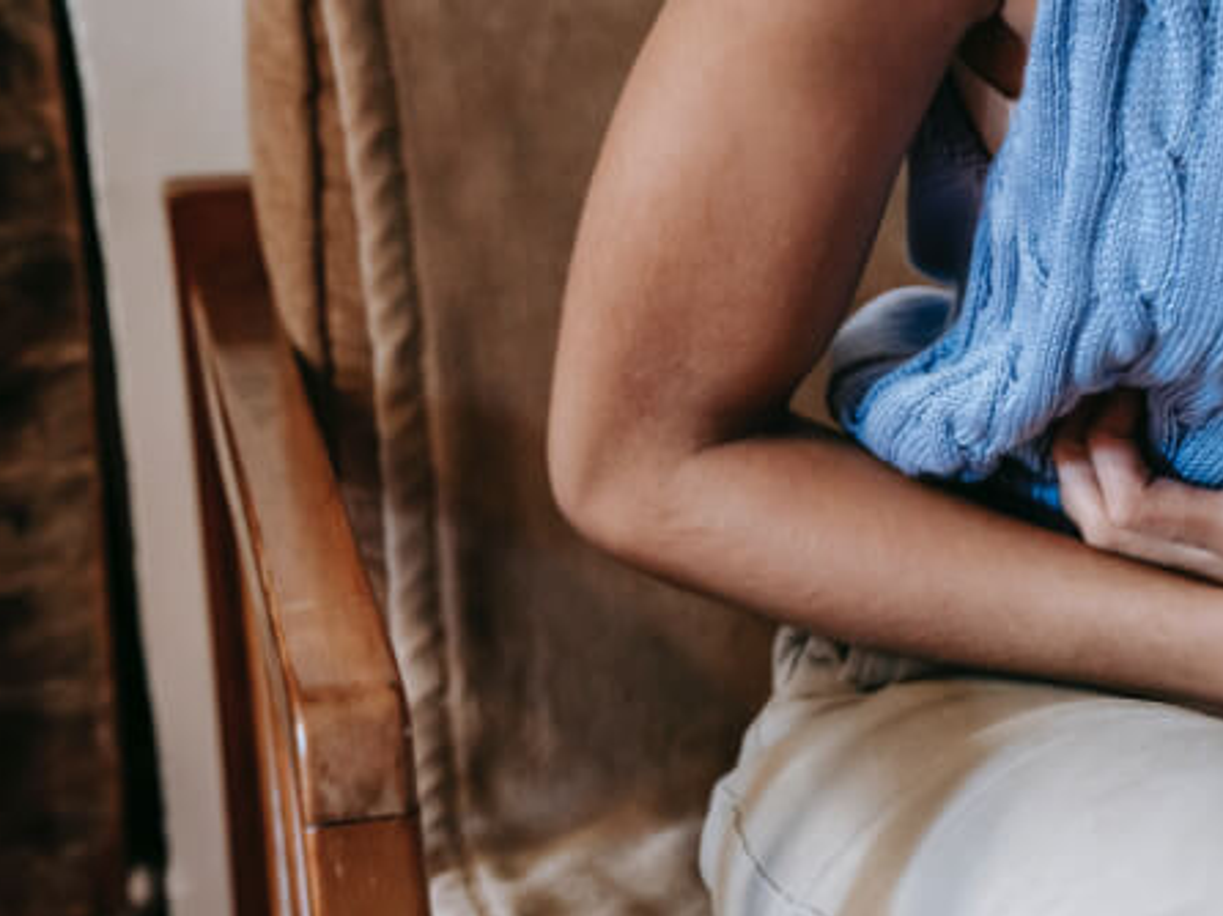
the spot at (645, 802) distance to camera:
45.4 inches.
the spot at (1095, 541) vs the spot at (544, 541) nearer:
The spot at (1095, 541).
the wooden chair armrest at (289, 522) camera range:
36.6 inches.
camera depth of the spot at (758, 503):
36.5 inches.
